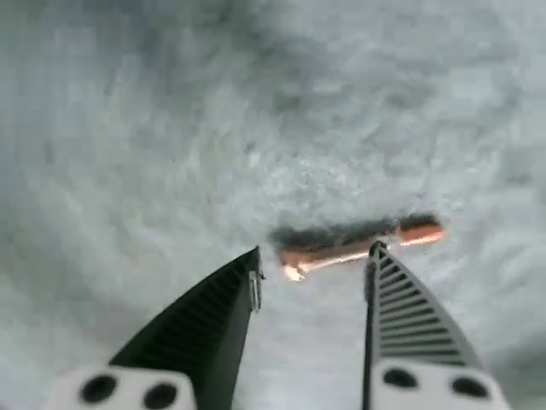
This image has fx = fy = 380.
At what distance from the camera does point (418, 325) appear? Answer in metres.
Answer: 0.090 m
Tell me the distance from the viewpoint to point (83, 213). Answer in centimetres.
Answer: 17.6 cm
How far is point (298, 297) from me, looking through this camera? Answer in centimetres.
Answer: 19.2 cm
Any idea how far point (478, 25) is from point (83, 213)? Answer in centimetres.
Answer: 17.8 cm
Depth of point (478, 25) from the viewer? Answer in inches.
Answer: 5.4 in
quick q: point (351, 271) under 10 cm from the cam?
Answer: no
